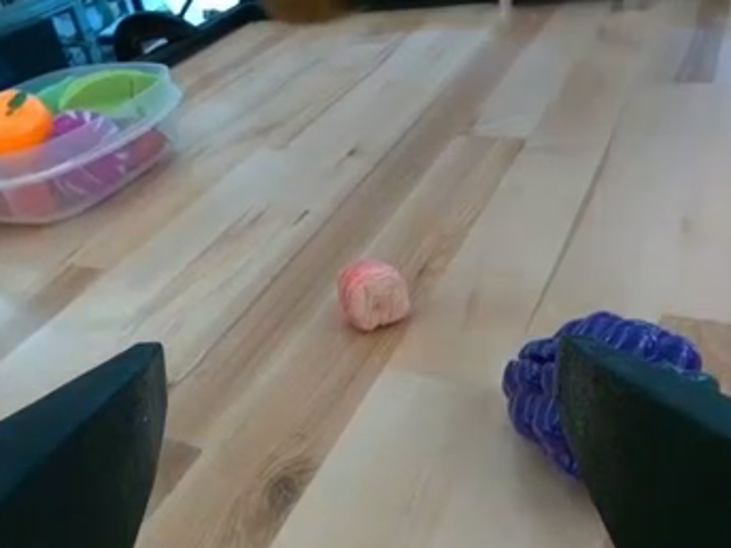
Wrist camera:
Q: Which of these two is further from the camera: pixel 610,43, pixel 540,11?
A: pixel 540,11
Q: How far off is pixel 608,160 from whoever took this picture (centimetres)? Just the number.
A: 36.9
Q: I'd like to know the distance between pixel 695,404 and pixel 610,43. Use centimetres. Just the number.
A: 48.1
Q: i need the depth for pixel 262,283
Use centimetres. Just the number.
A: 32.6
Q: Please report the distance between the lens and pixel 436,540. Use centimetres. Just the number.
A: 20.2
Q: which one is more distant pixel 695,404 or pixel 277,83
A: pixel 277,83
